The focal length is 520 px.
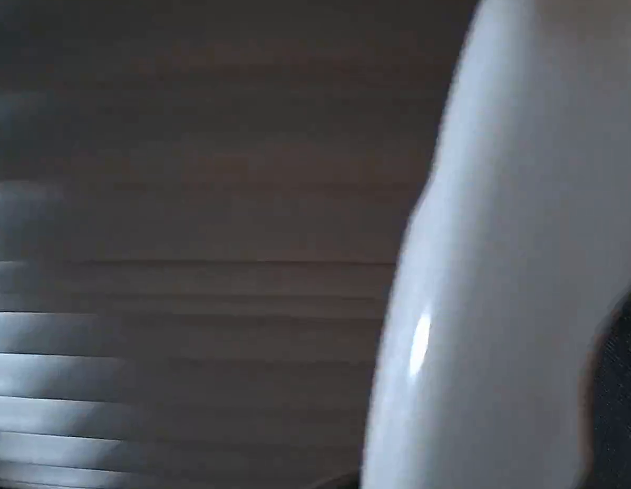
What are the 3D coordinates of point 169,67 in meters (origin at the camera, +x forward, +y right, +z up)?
(1.171, -0.313, 0.375)

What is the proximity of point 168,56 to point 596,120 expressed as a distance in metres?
1.21

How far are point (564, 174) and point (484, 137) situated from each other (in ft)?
0.04

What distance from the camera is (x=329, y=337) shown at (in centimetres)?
146.8

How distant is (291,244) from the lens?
4.409 ft

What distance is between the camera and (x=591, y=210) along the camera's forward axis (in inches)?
2.33

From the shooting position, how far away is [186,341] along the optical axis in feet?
5.14

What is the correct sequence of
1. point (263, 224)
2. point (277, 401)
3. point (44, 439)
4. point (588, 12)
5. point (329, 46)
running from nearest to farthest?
point (588, 12) → point (329, 46) → point (263, 224) → point (277, 401) → point (44, 439)

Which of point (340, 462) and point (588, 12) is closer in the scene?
point (588, 12)

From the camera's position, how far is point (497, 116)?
0.06 metres

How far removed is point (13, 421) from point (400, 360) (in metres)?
2.38

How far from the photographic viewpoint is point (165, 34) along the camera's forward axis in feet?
3.72

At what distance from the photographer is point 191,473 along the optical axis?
1.99 metres

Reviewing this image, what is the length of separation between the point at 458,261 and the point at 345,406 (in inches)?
64.57

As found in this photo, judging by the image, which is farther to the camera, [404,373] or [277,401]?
[277,401]

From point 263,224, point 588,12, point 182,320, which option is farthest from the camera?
point 182,320

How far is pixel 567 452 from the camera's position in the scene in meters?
0.06

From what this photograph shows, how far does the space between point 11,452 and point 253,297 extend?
1.55 meters

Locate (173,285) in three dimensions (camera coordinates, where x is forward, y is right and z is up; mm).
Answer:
(1467, -385, -108)

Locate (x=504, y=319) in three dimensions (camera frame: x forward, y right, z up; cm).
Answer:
(6.2, 2.4, -0.9)

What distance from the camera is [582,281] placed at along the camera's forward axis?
60 millimetres

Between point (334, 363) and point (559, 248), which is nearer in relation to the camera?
point (559, 248)
